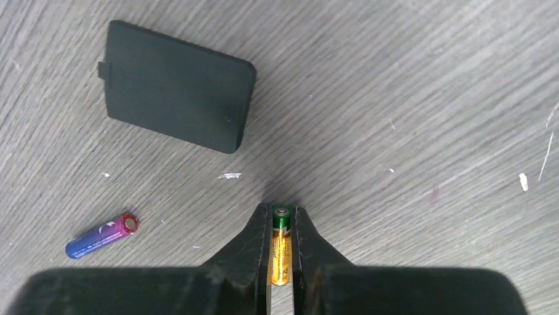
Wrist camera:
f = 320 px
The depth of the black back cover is 12.4 centimetres.
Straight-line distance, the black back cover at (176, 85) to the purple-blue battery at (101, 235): 8.9 centimetres.
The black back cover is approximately 3.9 centimetres in width.
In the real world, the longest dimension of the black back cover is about 6.0 centimetres.
